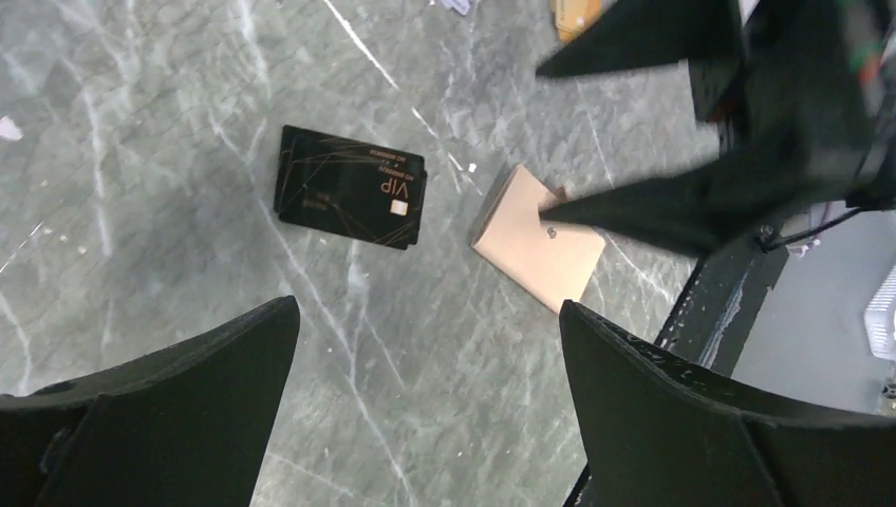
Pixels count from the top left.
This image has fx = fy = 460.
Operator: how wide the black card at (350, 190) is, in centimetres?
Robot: Probably around 6.2 centimetres.
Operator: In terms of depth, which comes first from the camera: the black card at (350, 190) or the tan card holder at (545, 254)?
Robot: The black card is nearer the lens.
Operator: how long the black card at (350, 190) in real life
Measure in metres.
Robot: About 0.096 metres.
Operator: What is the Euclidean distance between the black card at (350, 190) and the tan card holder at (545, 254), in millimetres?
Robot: ~159 millimetres
